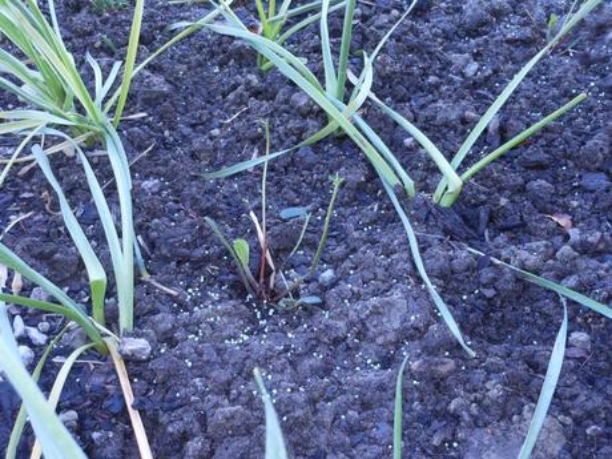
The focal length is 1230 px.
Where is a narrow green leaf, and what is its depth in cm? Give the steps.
Location: (125, 228)
Edge pixels: (109, 124), (131, 329)
Apparent span = √((131 - 109)² + (329 - 124)²) = 206 px
True span ≈ 15.2 cm
Depth = focal length × true span / apparent span = 1230 × 15.2 / 206 = 90.8 cm
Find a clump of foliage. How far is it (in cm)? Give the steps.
Location: (268, 268)
Edge pixels: (266, 123), (266, 301)
Apparent span = 301 - 123 = 178 px
True span ≈ 13.9 cm
Depth = focal length × true span / apparent span = 1230 × 13.9 / 178 = 96.1 cm
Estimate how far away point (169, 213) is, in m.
1.006
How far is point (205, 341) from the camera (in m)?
0.907
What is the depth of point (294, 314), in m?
0.940
